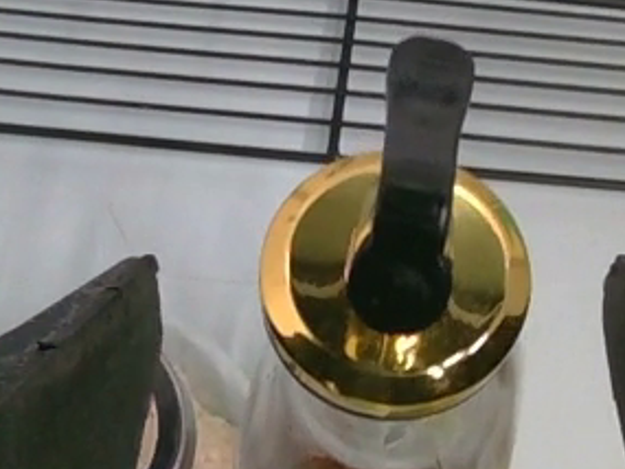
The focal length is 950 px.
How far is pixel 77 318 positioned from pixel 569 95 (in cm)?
34.4

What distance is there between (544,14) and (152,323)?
1.120 feet

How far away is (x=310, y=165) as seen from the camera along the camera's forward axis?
1.366 feet

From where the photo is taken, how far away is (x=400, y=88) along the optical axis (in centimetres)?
10.2

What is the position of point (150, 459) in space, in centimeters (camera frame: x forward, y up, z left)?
(26.8, -6.1, 4.4)

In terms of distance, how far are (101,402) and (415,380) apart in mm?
41

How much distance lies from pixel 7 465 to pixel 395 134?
5.1cm

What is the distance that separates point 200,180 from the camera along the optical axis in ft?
1.37

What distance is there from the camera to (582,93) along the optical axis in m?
0.42

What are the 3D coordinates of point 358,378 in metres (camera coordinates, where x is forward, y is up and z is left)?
(0.118, -0.018, -0.006)

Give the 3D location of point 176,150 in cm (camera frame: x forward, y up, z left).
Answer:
(42.3, 3.8, 5.9)

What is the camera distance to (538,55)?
0.43m

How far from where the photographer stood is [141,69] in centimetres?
43.8

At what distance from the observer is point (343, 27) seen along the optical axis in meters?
0.44

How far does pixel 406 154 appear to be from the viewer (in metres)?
0.09

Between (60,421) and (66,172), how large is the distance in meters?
0.32

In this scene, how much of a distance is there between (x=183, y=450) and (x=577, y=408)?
0.17m

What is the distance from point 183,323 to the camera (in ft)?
1.29
